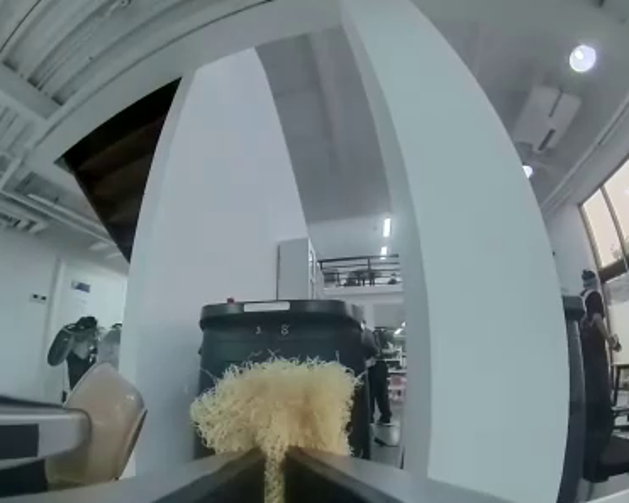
1. What distance separates the scrubber at pixel 272,402 from the camera?
It's about 3.6 inches away.
2. how far is the scrubber at pixel 272,402 from the spot at pixel 384,276 in real life
Approximately 224.5 inches.
3. Farther one, the spot at pixel 384,276 or the spot at pixel 502,281?
The spot at pixel 384,276, it's more distant.
4. How far away from the viewer does the spot at pixel 183,287 sit?
Its depth is about 35.1 inches.
